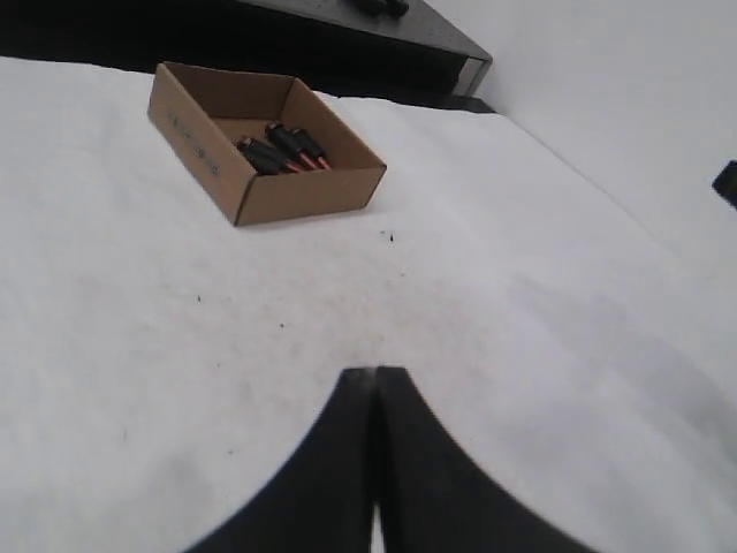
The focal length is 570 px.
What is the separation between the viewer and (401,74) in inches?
33.81

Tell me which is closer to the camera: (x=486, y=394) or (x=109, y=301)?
(x=109, y=301)

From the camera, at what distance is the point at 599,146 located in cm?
82.8

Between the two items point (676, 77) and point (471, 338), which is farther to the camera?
point (676, 77)

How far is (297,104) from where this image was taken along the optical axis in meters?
0.570

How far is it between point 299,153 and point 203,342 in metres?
0.247

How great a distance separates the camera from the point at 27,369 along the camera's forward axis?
0.286 meters

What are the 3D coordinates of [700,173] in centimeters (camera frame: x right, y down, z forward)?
(42.3, -10.0, 73.3)

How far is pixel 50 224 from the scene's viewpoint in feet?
1.195

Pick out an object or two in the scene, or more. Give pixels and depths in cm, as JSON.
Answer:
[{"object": "box", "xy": [306, 195], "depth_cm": 46.3}]

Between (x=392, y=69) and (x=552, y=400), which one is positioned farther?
(x=392, y=69)

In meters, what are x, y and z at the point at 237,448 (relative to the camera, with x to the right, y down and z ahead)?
(-0.069, 0.104, 0.302)

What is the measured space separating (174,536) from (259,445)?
0.063 m

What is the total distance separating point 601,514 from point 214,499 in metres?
0.255

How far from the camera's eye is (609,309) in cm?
61.0

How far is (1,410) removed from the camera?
265 mm

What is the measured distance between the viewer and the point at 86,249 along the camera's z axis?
361 mm

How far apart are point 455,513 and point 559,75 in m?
0.889
